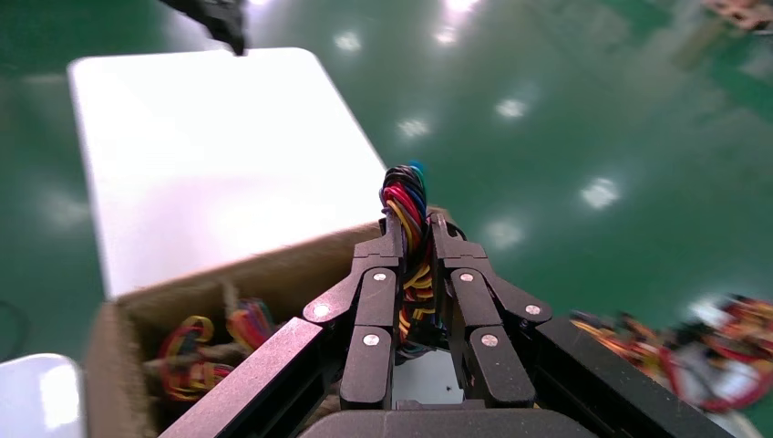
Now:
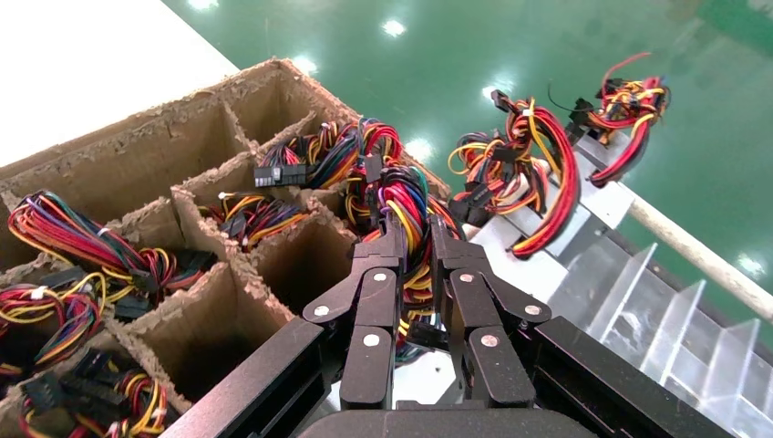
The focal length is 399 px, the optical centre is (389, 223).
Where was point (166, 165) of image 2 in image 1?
[327, 274]
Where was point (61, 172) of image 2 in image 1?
[263, 274]
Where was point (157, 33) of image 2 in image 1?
[326, 120]
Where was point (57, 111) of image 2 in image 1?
[240, 172]
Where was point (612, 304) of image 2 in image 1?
out of view
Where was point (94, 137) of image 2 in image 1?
[292, 254]
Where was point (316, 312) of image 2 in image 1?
on the gripper
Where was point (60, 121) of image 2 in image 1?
[240, 181]
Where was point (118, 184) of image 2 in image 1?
[291, 284]
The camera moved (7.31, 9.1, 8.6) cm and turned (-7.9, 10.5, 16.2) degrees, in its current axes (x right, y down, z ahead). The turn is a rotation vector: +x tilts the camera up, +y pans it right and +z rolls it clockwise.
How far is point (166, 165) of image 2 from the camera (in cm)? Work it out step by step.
Match in image 1: (327, 274)
Lens distortion: small
Corrected for the turn = (327, 274) rotated by (7.9, -10.5, -16.2) degrees = (261, 247)
Parallax in x = 261 − 166 = 95 px
Pixels from centre = 261 − 389 = -128 px
Depth = (focal length × move right − pixels from centre × move ahead) ÷ parallax = (399 × 7.31 − (-128) × 8.6) ÷ 95 = (2916.69 − (-1100.8)) ÷ 95 = 4017.49 ÷ 95 = 42.3 cm
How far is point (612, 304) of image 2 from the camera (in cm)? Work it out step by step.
Match in image 1: out of view, so can't triangulate
Depth ≈ 48.0 cm
